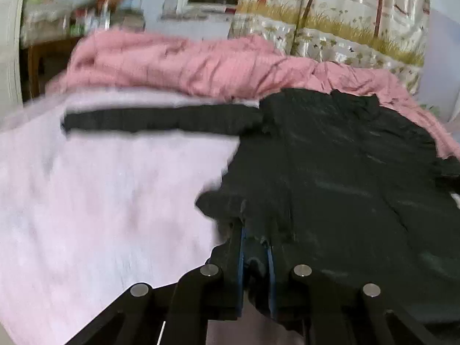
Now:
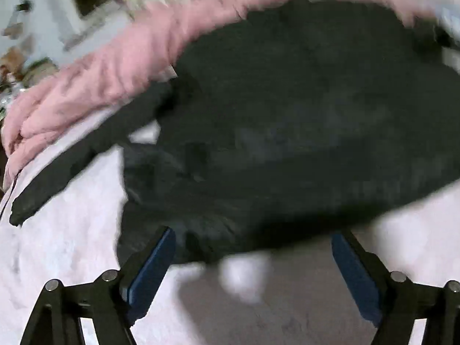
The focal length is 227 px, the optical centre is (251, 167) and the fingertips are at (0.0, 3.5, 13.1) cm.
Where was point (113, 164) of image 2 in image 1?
[196, 147]
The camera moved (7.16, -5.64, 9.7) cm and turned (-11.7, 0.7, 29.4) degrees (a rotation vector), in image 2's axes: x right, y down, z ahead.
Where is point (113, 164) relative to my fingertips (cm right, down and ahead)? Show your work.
Same point in image 1: (196, 147)
Lens distortion: too large to triangulate
Estimated depth ≈ 29.3 cm
Right of the camera ≈ -20.4 cm
Down from the camera ≈ -0.6 cm
Offset = (right, down, depth) − fingertips = (-20.4, -0.6, 29.3) − (0.0, 3.5, 13.1) = (-20.4, -4.1, 16.2) cm
Between the fingers? no
